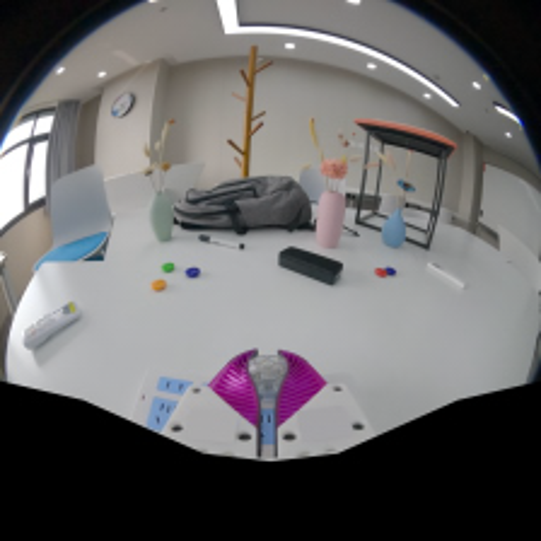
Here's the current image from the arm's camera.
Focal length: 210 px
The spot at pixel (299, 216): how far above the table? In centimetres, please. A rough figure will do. Around 6 cm.
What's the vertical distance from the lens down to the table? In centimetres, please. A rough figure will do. Around 21 cm.
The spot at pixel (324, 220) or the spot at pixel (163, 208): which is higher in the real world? The spot at pixel (163, 208).
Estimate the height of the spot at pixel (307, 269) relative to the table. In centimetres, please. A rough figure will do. Around 2 cm.
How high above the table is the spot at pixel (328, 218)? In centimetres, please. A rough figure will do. Around 8 cm.
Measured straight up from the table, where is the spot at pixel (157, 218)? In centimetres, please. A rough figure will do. Around 8 cm.
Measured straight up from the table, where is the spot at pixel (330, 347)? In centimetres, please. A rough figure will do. Around 0 cm.
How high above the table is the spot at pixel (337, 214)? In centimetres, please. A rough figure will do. Around 10 cm.
